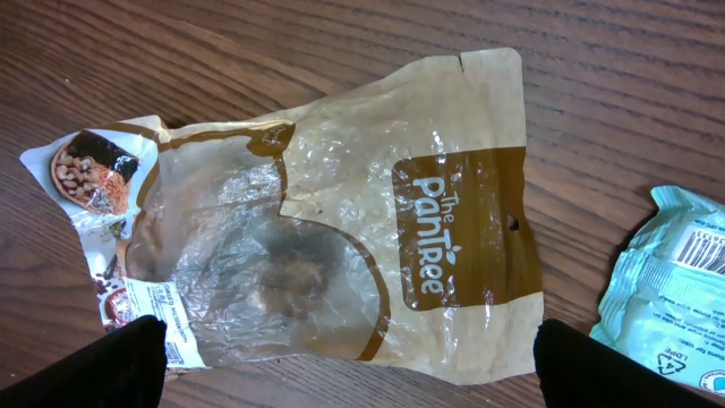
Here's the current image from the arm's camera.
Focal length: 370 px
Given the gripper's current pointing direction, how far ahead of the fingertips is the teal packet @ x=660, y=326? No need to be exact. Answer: 4 cm
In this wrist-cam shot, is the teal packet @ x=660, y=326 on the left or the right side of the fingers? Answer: Right
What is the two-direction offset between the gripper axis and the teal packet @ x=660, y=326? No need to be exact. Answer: Right by 12 cm / down by 4 cm
